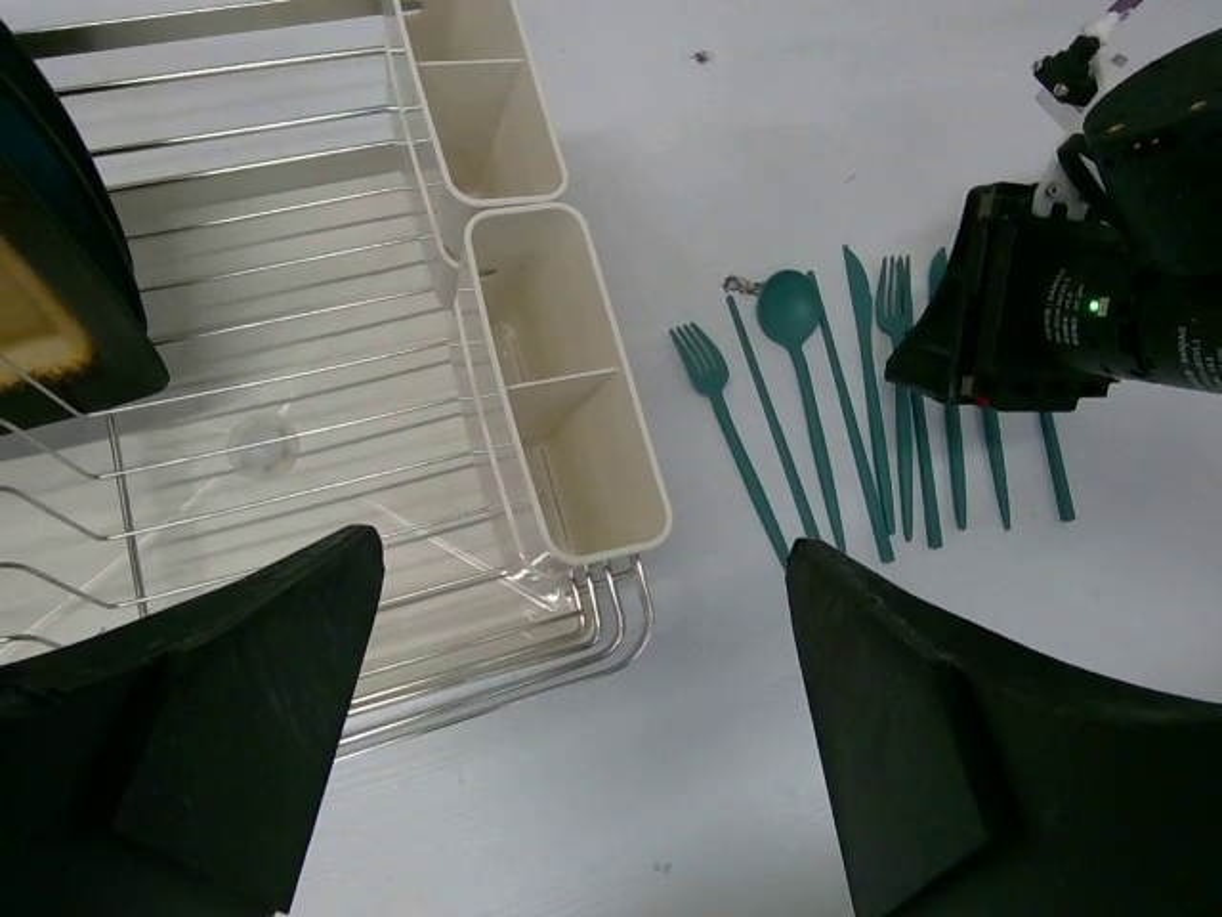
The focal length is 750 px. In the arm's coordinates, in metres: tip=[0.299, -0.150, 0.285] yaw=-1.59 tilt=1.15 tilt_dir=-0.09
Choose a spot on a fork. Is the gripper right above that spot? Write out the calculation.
Fork: pixel (707, 367)
Where the gripper would land: (524, 622)
Offset right in the picture ≈ 0.101 m
Offset up in the picture ≈ 0.150 m
Picture right, in the arm's axes = (cos(yaw), sin(yaw)) = (cos(-1.59), sin(-1.59)) = (-0.019, -1.000)
Picture up, in the arm's axes = (-sin(yaw), cos(yaw)) = (1.000, -0.019)
Move = offset right × picture right + offset up × picture up = 0.101 × (-0.019, -1.000) + 0.150 × (1.000, -0.019) = (0.148, -0.104) m
Target = tip + move = (0.299, -0.150) + (0.148, -0.104) = (0.447, -0.254) m
Length of the move = √(0.148² + (-0.104)²) = 0.181 m
Lined up (within 0.02 m)? 0.181 ≥ 0.02, so no
